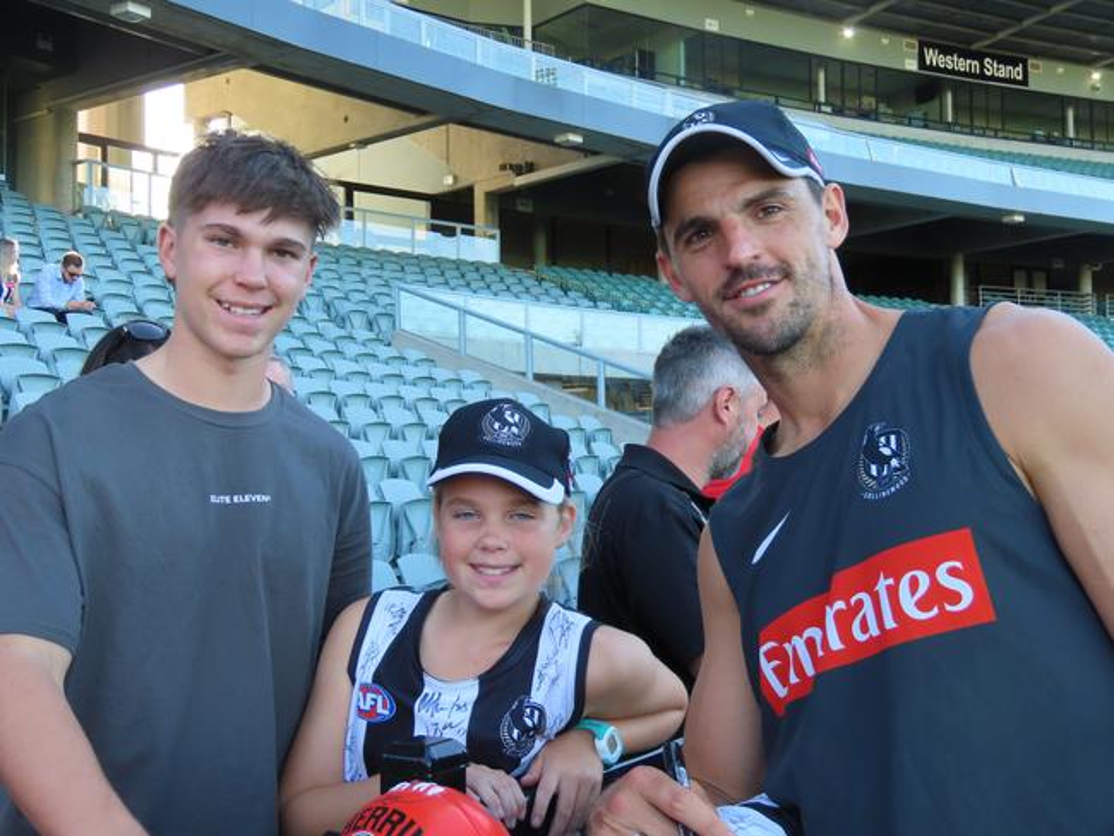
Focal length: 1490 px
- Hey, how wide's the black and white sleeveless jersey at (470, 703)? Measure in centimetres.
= 32
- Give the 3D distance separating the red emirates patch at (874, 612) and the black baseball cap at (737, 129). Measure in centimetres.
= 59
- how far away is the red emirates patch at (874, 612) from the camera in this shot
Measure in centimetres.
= 162
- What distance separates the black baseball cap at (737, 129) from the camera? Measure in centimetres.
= 178
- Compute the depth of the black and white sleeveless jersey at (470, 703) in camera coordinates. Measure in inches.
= 80
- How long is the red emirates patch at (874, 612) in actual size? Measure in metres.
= 0.26
